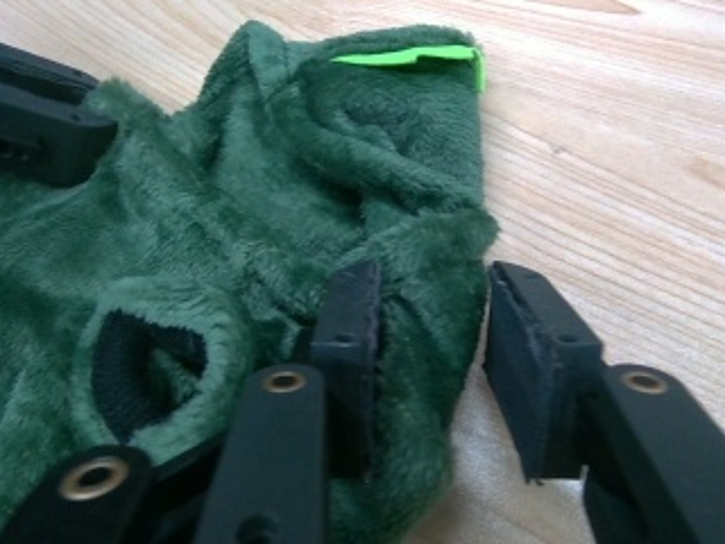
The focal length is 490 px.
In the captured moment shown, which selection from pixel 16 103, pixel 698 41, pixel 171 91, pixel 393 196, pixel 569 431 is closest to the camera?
pixel 569 431

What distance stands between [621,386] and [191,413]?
6.5 centimetres

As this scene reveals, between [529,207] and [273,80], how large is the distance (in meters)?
0.080

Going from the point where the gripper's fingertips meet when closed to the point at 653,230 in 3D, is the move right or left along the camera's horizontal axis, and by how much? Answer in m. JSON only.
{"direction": "right", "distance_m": 0.060}

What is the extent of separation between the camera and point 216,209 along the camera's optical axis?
119 mm

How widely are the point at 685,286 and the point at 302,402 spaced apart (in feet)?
0.332

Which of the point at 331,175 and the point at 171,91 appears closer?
the point at 331,175

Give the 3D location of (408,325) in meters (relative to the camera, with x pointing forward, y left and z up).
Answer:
(0.082, -0.008, -0.009)

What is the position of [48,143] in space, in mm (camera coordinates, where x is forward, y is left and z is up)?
(133, 82, 33)

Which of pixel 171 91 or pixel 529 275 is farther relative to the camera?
pixel 171 91

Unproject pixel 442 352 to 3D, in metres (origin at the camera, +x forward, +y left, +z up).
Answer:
(0.083, -0.014, -0.014)

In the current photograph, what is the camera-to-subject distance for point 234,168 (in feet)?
0.494

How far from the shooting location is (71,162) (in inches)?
5.47

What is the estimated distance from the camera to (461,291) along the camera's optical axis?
0.286 ft

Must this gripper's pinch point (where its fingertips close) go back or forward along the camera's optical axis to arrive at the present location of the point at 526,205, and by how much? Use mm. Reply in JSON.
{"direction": "forward", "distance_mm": 22}

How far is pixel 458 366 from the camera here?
8.4cm

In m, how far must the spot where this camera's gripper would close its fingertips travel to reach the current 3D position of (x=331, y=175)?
0.038

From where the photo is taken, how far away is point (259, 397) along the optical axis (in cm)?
6.5

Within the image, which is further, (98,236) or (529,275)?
(98,236)

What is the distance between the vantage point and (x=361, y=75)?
0.132 m

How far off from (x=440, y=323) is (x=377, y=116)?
0.222ft

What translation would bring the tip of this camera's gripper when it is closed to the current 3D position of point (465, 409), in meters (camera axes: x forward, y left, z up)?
(0.002, -0.009, -0.026)

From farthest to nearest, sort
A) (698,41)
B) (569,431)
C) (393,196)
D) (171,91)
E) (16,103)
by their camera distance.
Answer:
(171,91)
(698,41)
(16,103)
(393,196)
(569,431)

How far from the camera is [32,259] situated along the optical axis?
114mm

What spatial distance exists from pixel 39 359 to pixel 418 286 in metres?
0.094

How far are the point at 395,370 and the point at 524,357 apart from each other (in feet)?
0.067

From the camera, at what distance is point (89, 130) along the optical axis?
13.5 centimetres
